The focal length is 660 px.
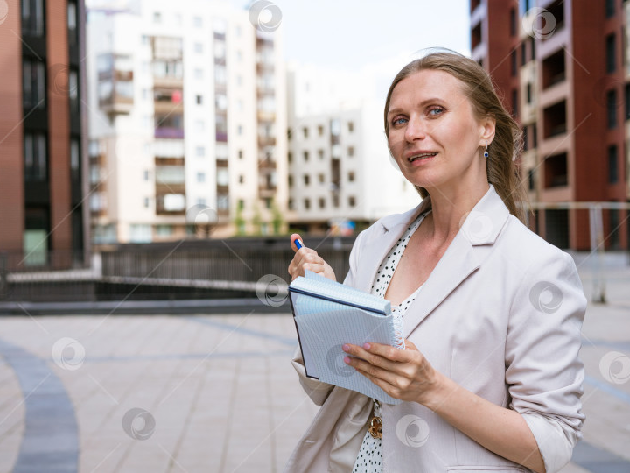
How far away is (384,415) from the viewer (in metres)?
1.64

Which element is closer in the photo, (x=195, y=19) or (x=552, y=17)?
(x=552, y=17)

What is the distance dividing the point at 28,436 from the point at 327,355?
425 centimetres

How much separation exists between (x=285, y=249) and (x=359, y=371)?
11.6 meters

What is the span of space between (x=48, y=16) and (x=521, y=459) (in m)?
28.1

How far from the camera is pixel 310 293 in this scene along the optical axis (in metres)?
1.35

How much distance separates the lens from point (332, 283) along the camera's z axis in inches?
55.8

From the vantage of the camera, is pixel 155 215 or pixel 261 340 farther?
pixel 155 215

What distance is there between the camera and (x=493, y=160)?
6.03 feet

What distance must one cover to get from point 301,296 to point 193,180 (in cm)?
5715

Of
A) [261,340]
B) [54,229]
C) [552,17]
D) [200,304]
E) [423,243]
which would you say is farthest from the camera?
[54,229]

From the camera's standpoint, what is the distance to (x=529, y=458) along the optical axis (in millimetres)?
1482

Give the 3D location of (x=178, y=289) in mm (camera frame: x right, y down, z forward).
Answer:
(-2717, 1057, 13287)

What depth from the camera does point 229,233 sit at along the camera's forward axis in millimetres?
59772

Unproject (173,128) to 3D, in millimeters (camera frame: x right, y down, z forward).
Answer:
(-12178, -9316, 57351)

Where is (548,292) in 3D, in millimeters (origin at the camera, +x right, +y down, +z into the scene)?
(534, 127, 1515)

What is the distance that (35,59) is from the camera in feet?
84.5

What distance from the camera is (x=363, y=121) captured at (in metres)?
61.3

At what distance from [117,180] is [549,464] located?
5769 centimetres

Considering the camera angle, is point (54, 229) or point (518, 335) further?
point (54, 229)

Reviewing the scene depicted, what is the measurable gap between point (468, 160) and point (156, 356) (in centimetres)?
699

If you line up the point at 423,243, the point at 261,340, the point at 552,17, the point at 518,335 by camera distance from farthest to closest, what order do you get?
1. the point at 261,340
2. the point at 552,17
3. the point at 423,243
4. the point at 518,335

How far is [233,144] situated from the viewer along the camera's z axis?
58924 mm
